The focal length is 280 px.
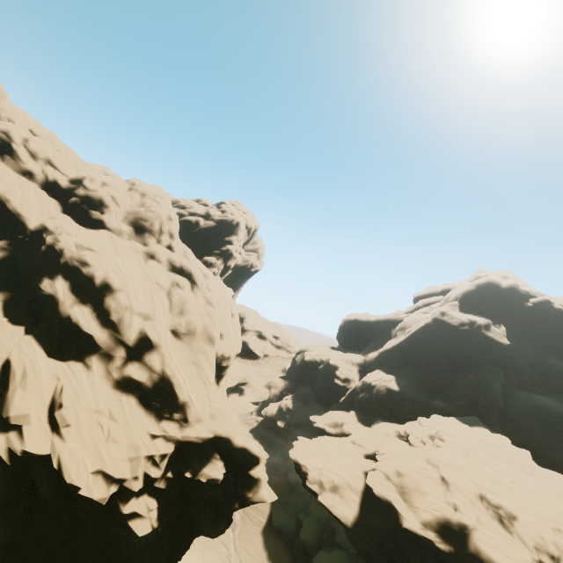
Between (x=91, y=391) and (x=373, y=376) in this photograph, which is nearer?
(x=91, y=391)

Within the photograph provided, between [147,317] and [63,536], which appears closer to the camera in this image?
[63,536]

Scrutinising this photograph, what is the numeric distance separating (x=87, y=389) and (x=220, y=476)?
37.3ft

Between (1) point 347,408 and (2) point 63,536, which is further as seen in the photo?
(1) point 347,408

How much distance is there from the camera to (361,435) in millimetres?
42344

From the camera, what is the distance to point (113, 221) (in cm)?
3148

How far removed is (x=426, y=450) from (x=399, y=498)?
870 cm

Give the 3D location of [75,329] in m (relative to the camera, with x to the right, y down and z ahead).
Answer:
(-15.82, 3.68, 21.59)

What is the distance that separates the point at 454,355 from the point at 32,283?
65.9m

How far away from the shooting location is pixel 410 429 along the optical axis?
4144 centimetres

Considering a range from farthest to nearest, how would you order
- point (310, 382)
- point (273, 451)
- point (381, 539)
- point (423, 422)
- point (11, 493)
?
point (310, 382) → point (273, 451) → point (423, 422) → point (381, 539) → point (11, 493)

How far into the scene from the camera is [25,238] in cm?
2491

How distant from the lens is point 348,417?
2021 inches

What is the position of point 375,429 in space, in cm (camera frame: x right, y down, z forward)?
(1556, 2462, 4675)

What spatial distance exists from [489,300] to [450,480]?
5189 centimetres

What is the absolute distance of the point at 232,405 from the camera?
239 feet

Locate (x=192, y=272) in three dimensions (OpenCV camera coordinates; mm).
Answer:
(-10328, -1068, 32562)

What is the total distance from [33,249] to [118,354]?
12.6 metres

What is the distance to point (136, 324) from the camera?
24156 mm

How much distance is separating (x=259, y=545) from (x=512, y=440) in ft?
140

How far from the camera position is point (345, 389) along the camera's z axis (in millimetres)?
62188

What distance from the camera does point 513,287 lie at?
6750 cm

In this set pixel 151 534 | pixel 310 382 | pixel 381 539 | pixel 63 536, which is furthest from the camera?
pixel 310 382
